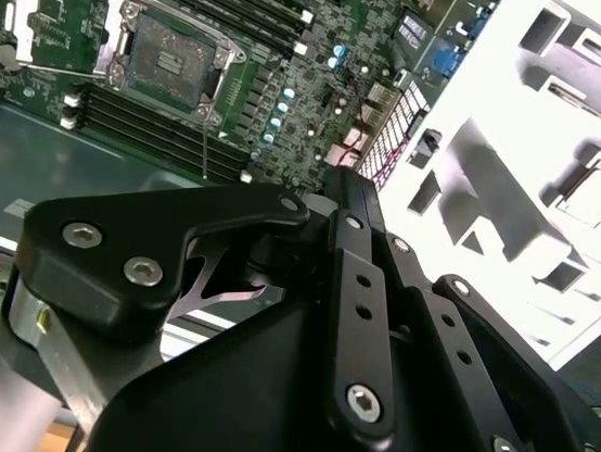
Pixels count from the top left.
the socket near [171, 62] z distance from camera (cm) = 33.1
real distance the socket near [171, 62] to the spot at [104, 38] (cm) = 4.9
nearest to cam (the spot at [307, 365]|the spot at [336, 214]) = spot at [307, 365]
